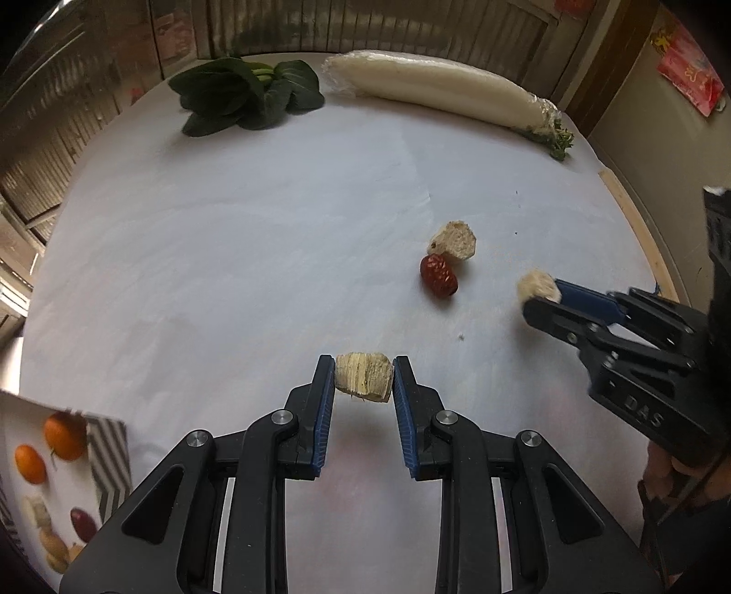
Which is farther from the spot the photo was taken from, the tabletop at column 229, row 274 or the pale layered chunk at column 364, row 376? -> The tabletop
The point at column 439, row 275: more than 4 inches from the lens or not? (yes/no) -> Yes
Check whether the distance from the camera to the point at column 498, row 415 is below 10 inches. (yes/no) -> Yes
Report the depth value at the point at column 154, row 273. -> Around 6.2 inches
